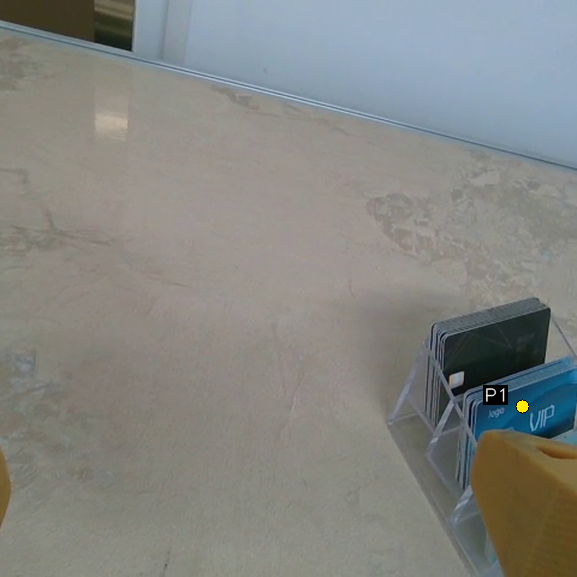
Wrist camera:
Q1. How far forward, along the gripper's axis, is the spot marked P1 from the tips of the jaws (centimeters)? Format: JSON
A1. {"value_cm": 13.0}

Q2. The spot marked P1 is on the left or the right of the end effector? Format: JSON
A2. {"value": "right"}

